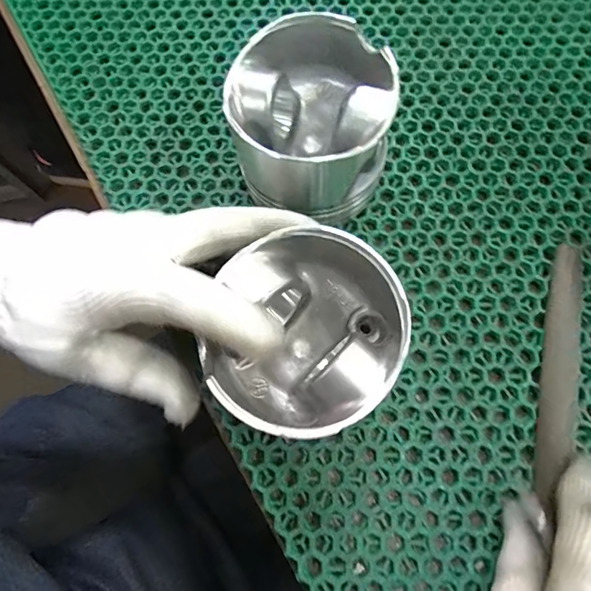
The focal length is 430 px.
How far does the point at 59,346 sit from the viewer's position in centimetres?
18.2

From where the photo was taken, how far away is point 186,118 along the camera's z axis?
0.969 ft

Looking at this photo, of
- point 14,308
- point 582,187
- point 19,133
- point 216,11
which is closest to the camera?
point 14,308

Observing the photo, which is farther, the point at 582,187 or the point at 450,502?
the point at 582,187

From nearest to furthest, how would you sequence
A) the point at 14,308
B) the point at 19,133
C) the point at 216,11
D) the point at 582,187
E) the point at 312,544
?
the point at 14,308, the point at 312,544, the point at 582,187, the point at 216,11, the point at 19,133

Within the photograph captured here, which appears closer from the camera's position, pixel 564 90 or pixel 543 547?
pixel 543 547

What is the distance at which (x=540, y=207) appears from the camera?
0.269 m

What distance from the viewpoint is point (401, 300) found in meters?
0.179

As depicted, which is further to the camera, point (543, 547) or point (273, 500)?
point (273, 500)

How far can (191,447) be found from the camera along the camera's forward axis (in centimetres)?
40.7

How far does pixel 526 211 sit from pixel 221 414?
0.221 m

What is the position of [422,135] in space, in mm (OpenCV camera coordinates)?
(85, -107, 286)

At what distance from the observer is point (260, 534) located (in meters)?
0.382

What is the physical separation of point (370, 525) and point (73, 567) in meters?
0.178

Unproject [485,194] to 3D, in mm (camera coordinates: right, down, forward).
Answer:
(121, -64, 273)

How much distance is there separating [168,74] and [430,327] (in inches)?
9.87

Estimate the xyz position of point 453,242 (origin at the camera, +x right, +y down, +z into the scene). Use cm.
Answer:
(9.7, -3.3, 26.4)

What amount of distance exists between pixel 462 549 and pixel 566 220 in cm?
19.9

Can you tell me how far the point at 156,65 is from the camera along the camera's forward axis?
1.012ft

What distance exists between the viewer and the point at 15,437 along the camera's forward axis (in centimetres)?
38.0

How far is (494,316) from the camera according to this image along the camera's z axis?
0.249 m

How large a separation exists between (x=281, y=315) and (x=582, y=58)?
28.8cm

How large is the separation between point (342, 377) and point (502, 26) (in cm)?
29.7
